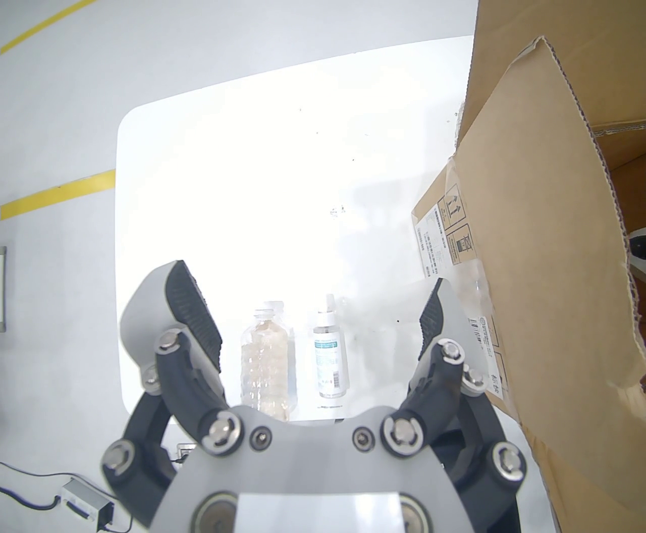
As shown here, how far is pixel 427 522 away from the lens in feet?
0.147

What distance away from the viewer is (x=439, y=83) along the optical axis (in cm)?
37.8

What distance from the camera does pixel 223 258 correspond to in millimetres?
402

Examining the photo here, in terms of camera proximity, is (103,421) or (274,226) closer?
(274,226)

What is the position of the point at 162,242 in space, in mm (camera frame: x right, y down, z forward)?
(-269, -48, 421)

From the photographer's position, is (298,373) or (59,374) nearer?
(298,373)

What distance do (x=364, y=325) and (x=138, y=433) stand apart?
32.0cm

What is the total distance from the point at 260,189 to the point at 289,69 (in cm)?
22.9

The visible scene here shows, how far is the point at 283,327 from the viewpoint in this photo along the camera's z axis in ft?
1.239

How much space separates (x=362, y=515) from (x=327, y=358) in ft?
0.882

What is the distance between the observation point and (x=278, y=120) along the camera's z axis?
1.353 feet

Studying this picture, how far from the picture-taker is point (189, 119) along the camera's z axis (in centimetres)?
43.8

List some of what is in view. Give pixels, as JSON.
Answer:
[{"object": "clear bottle", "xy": [263, 362]}]

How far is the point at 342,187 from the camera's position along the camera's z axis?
1.270 ft

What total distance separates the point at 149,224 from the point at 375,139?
1.383 feet

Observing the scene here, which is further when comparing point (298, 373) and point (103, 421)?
point (103, 421)

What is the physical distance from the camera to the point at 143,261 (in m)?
0.422

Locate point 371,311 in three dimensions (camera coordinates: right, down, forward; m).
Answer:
(0.086, 0.063, 0.362)
